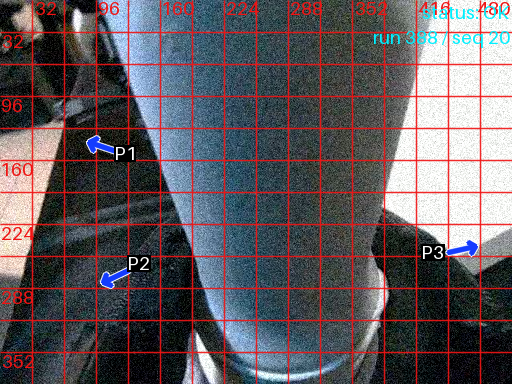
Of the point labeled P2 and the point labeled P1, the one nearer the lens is the point labeled P2.
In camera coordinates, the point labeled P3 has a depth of 0.16 m.
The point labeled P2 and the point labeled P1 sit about 0.13 m from each other.
